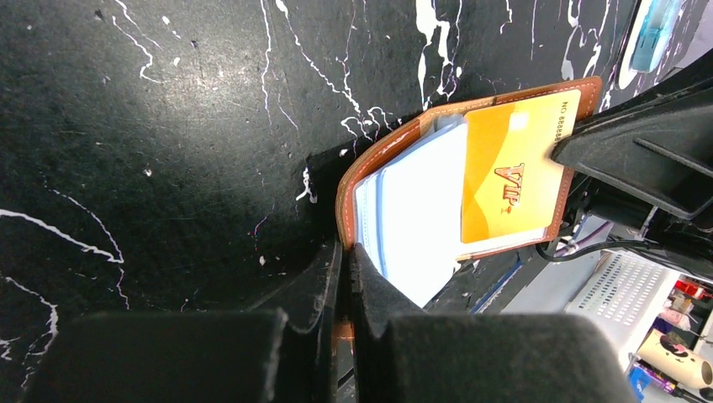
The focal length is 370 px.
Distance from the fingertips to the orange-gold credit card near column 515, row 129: 10 centimeters.
